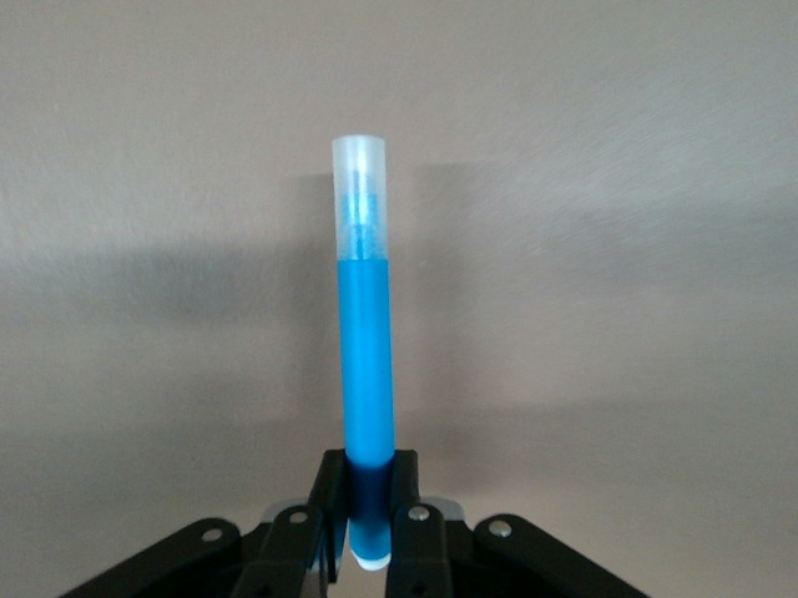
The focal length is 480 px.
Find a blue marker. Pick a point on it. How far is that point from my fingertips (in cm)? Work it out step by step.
Where the fingertips would meet: pixel (370, 476), depth ≈ 16.4 cm
Blue marker: pixel (358, 155), depth ≈ 13.4 cm
Ahead = object depth − fingertip depth = 13.4 − 16.4 = -3.0 cm
Right of the fingertips ≈ -0.1 cm
Down from the fingertips ≈ -10.0 cm
Total distance = √(ahead² + right² + down²) = √((-3.0)² + (-0.1)² + (-10.0)²) = 10.4 cm
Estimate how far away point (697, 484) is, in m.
0.193
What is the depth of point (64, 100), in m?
0.182
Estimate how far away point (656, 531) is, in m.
0.197
